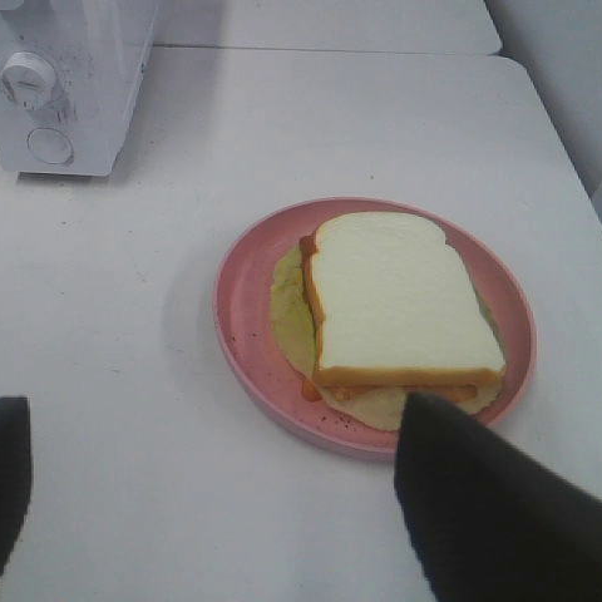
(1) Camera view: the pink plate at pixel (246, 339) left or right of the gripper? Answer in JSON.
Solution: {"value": "right"}
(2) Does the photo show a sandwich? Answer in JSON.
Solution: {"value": true}
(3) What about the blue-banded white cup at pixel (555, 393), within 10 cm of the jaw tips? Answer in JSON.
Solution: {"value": null}
